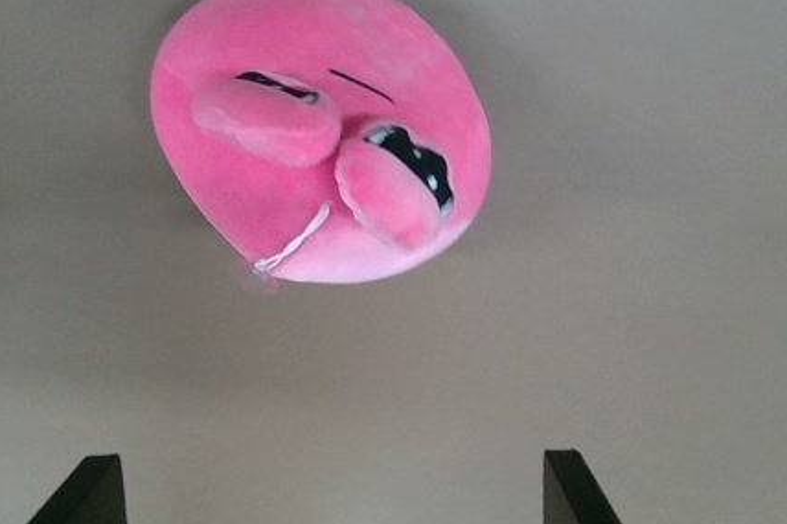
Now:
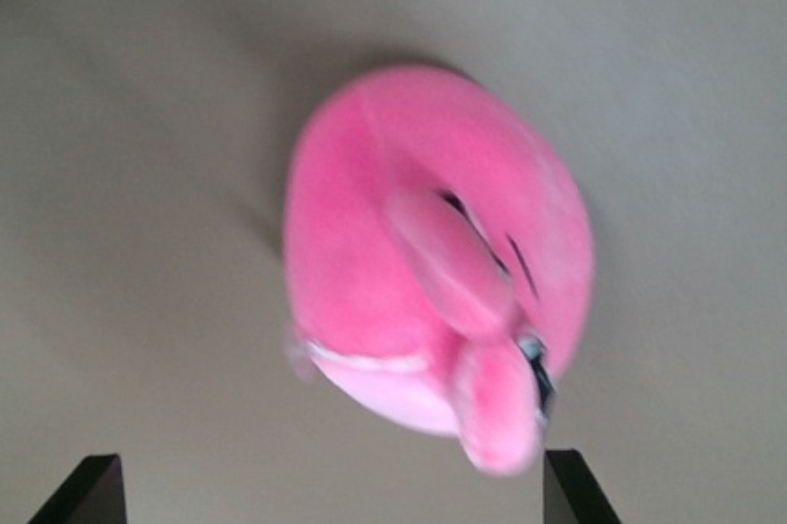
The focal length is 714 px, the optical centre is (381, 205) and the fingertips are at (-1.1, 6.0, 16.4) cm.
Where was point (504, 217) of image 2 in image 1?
[314, 59]
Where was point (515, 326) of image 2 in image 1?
[352, 128]
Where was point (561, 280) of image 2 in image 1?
[416, 71]
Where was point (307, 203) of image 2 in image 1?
[180, 165]
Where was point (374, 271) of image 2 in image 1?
[240, 173]
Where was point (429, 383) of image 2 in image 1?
[339, 222]
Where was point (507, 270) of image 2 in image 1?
[318, 95]
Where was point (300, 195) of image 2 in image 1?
[174, 164]
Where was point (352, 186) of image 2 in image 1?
[186, 126]
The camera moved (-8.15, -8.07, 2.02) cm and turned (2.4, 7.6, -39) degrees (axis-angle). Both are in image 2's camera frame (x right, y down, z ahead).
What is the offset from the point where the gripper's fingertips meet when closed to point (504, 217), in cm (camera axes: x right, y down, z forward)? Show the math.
Match in image 1: (314, 59)
Lens distortion: small
Corrected for the turn = (314, 59) rotated by (-2.4, -7.6, 39) degrees = (323, 46)
Shift in x = 323 − 504 = -181 px
Pixels from centre = 323 − 381 = -58 px
Depth = (focal length × move right − pixels from centre × move ahead) ÷ shift = (714 × (-8.15) − (-58) × 2.02) ÷ (-181) = (-5819.1 − (-117.16)) ÷ (-181) = -5701.94 ÷ (-181) = 31.5 cm
Right of the camera = (x − centre x) × depth ÷ focal length = (504 − 381) × 31.5 ÷ 714 = 5.4 cm
Down from the camera = (y − centre y) × depth ÷ focal length = (217 − 205) × 31.5 ÷ 714 = 0.5 cm
Offset = (right, down, depth) − fingertips = (5.4, 0.5, 31.5) − (-1.1, 6.0, 16.4) = (6.5, -5.5, 15.1) cm
Would the fingertips close on that exact spot? no
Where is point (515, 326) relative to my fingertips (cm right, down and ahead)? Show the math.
Match in image 1: (352, 128)
Lens distortion: small
Corrected for the turn = (352, 128) rotated by (-2.4, -7.6, 39) degrees = (309, 123)
Shift in x = 309 − 515 = -206 px
Pixels from centre = 309 − 381 = -72 px
Depth = (focal length × move right − pixels from centre × move ahead) ÷ shift = (714 × (-8.15) − (-72) × 2.02) ÷ (-206) = (-5819.1 − (-145.44)) ÷ (-206) = -5673.66 ÷ (-206) = 27.5 cm
Right of the camera = (x − centre x) × depth ÷ focal length = (515 − 381) × 27.5 ÷ 714 = 5.2 cm
Down from the camera = (y − centre y) × depth ÷ focal length = (326 − 205) × 27.5 ÷ 714 = 4.7 cm
Offset = (right, down, depth) − fingertips = (5.2, 4.7, 27.5) − (-1.1, 6.0, 16.4) = (6.3, -1.3, 11.1) cm
Would the fingertips close on that exact spot? no
